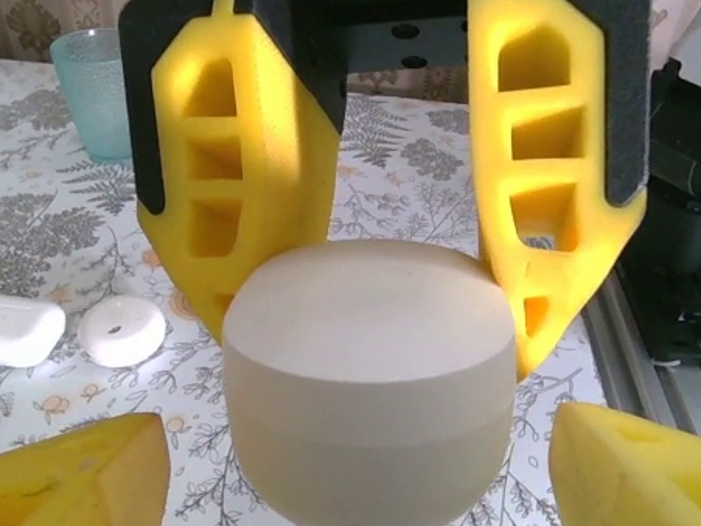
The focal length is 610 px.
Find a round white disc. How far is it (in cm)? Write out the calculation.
Pixel: (125, 332)
Edge pixels: (78, 332), (165, 332)
Apparent size = 165 − 78 = 87 px
Physical size ≈ 4.8 cm
Distance from the camera = focal length × physical size ÷ apparent size = 610 × 4.8 ÷ 87 = 33.7 cm
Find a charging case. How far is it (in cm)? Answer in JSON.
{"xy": [6, 329], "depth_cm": 34.1}
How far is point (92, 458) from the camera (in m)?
0.074
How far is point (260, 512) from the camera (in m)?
0.286
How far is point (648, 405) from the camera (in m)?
0.350
